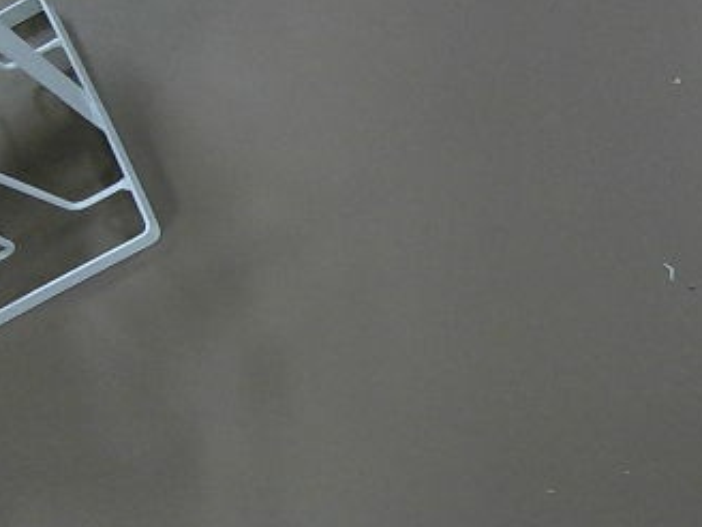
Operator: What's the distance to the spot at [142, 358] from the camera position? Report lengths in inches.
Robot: 17.6 in.
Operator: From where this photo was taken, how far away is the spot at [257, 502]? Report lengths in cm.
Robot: 42.7 cm.
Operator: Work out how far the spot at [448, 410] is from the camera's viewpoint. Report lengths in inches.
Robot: 16.6 in.
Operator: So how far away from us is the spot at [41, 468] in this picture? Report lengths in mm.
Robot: 444 mm.
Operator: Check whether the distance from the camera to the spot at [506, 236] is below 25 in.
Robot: Yes.
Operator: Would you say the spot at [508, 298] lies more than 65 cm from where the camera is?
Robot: No.
